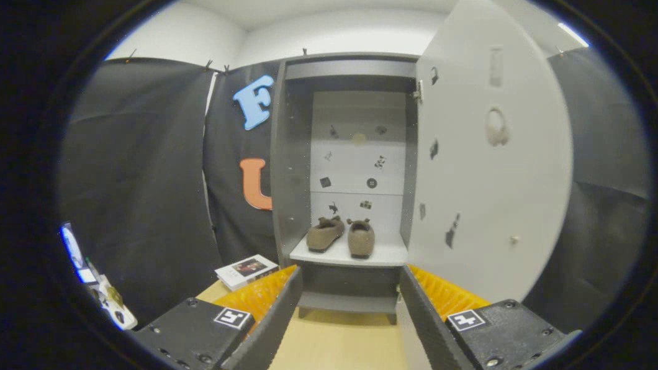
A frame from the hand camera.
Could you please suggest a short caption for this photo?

Gripper facing an open cabinet

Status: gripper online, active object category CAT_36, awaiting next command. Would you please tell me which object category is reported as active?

The active object category is CAT_36.

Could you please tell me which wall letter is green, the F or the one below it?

Neither letter is green; the F is blue and the one below it is orange.

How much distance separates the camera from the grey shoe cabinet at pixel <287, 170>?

Roughly 22 inches

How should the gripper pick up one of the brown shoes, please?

Grasp it gently by the edge of its opening and lift it straight up before pulling it clear of the shelf.

